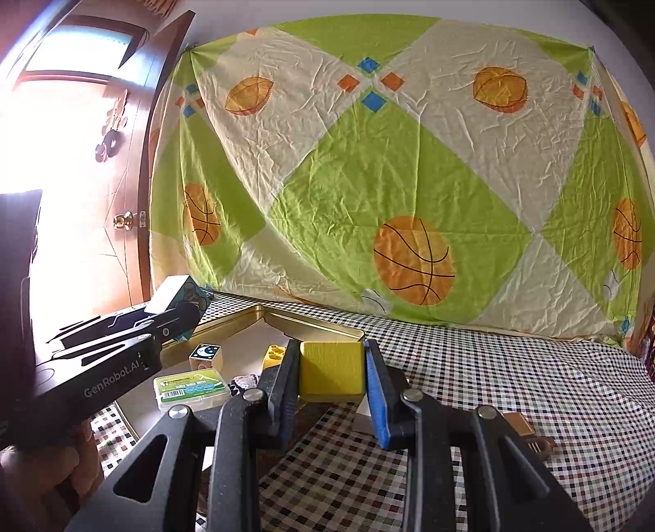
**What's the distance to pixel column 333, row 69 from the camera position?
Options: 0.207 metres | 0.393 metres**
0.393 metres

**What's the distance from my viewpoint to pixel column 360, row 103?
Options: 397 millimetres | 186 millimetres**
397 millimetres

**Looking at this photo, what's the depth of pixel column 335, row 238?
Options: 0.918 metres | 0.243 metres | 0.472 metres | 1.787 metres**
0.472 metres

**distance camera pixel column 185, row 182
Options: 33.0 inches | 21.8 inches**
21.8 inches

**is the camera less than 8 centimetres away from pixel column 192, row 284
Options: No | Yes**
No

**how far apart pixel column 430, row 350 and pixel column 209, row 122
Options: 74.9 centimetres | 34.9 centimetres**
74.9 centimetres

